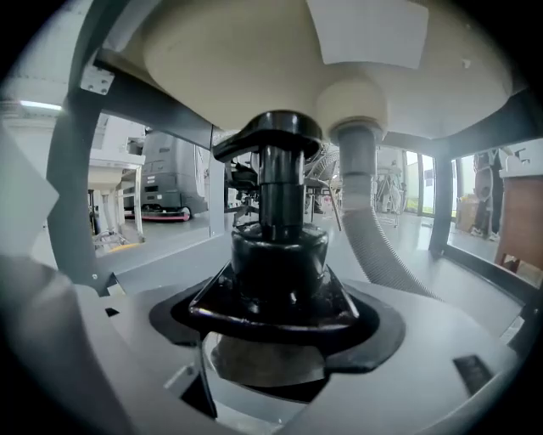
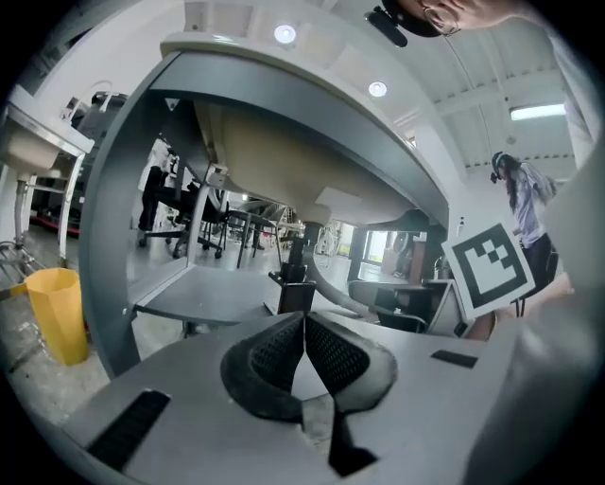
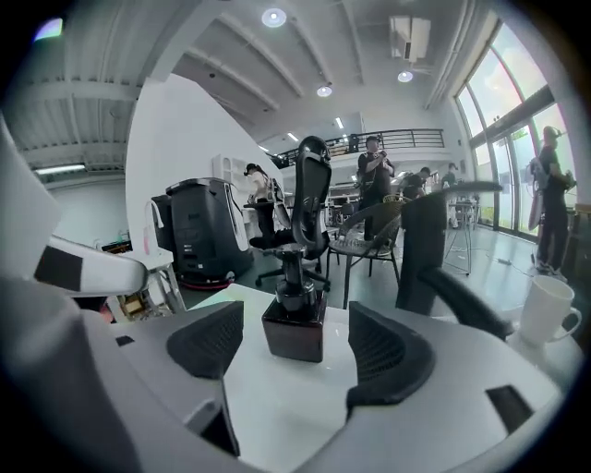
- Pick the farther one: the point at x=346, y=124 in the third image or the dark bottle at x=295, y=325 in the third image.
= point at x=346, y=124 in the third image
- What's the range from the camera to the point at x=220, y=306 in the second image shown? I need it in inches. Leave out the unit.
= 8.6
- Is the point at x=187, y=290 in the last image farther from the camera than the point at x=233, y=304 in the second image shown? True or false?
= True.
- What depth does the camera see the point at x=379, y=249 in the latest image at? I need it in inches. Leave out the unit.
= 26.8
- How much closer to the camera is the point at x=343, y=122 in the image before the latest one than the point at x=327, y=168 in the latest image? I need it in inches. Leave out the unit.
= 33.5
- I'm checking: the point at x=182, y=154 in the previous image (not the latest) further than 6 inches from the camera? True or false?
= True.
